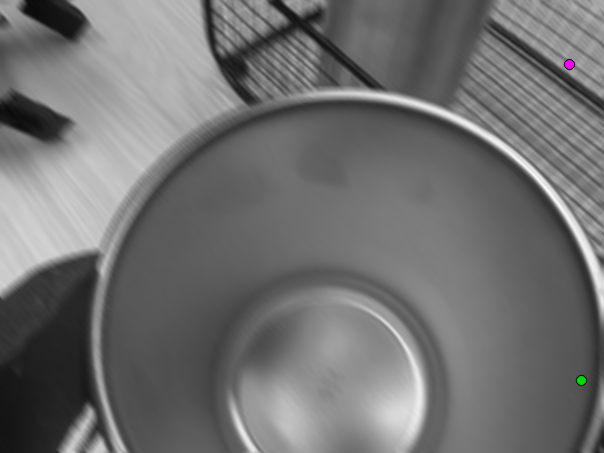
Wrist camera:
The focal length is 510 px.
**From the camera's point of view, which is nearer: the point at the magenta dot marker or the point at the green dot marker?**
point at the green dot marker

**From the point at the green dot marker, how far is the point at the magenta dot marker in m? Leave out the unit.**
0.389

